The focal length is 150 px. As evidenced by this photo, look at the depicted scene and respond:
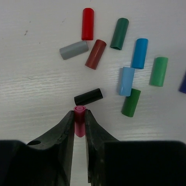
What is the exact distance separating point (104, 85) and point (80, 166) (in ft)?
0.33

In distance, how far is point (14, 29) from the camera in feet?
0.55

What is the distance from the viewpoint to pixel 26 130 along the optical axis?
0.580ft

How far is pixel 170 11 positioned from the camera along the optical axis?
0.17 metres

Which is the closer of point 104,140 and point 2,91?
point 104,140

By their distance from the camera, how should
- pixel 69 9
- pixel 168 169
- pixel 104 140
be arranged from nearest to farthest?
1. pixel 168 169
2. pixel 104 140
3. pixel 69 9

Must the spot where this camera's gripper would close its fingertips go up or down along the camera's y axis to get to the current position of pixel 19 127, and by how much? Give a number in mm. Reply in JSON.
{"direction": "down", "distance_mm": 21}

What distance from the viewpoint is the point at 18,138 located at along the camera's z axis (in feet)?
0.58

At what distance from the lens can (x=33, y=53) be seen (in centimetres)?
17.0

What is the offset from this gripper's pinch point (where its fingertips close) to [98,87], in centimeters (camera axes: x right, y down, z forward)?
(1.9, -2.6, 2.4)

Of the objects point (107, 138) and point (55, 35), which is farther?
point (55, 35)

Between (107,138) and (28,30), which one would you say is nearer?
(107,138)

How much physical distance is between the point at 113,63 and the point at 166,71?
0.06 metres

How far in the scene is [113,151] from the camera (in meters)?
0.03

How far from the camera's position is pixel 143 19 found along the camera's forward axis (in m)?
0.17

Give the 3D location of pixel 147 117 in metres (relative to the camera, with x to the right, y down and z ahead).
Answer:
(0.061, 0.028, 0.174)

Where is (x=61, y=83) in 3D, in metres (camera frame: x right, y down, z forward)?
(-0.036, -0.010, 0.172)

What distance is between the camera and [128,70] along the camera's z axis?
0.534ft

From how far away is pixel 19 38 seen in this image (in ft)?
0.55

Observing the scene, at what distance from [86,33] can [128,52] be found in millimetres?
50

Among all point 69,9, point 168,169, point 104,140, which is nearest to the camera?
point 168,169

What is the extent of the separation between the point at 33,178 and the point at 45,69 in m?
0.14

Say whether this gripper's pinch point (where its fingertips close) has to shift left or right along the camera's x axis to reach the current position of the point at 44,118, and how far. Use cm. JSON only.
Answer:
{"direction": "left", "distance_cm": 4.3}

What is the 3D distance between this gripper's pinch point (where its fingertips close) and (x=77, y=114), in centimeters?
0.5

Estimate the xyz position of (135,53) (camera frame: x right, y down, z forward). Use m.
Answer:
(0.045, -0.042, 0.165)

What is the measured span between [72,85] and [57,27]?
0.07 meters

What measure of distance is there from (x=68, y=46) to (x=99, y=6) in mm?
55
